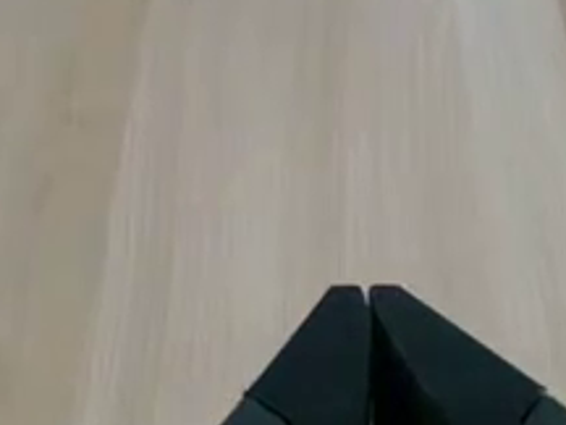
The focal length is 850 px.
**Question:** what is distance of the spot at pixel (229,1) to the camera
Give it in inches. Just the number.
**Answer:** 16.2

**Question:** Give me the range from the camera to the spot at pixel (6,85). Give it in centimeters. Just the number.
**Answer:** 60.4

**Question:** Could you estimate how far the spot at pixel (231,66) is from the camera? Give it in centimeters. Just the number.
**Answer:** 38.4

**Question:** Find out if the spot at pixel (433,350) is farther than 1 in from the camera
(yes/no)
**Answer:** yes

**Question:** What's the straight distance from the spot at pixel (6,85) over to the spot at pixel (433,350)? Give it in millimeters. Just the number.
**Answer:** 569

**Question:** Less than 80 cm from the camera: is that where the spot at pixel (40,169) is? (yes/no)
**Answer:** yes

